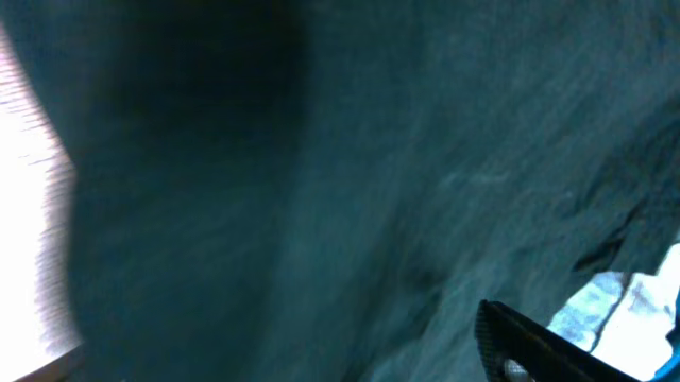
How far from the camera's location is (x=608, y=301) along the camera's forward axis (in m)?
0.232

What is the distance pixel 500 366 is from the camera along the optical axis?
83 mm

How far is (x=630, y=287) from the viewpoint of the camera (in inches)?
9.11

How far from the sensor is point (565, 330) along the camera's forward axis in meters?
0.232

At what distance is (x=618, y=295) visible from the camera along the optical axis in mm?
232
